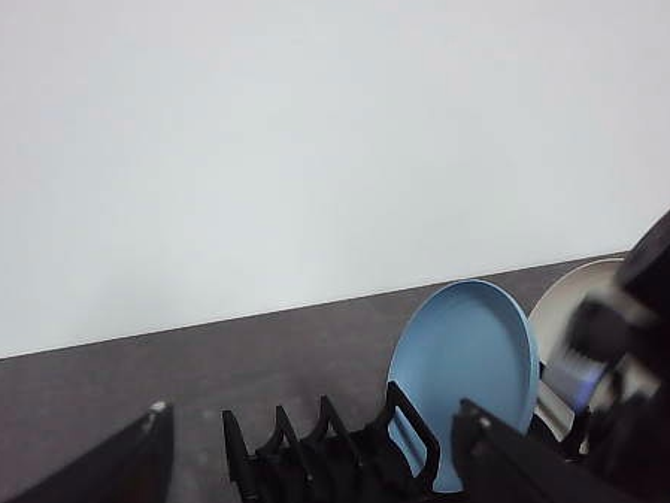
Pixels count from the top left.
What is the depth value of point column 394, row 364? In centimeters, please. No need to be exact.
70 cm
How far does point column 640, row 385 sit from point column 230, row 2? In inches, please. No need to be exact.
25 in
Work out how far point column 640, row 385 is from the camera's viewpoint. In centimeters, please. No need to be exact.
34 cm
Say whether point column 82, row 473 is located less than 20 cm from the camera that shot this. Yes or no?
Yes
